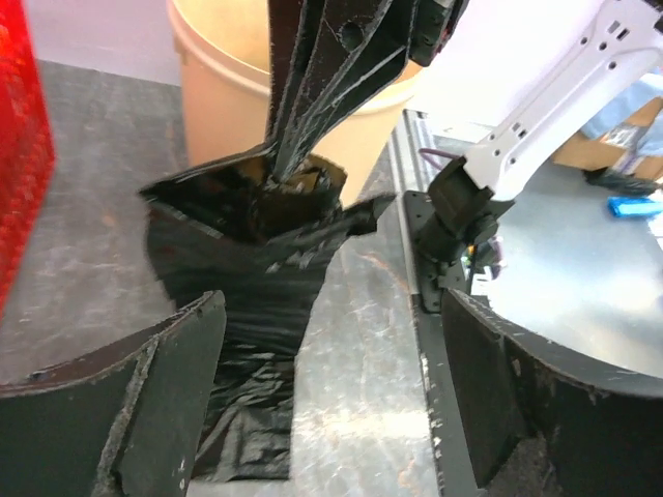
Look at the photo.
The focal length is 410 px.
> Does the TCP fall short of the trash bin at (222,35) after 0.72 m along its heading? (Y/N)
N
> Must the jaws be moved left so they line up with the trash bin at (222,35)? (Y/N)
Y
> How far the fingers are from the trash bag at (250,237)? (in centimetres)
about 6 cm
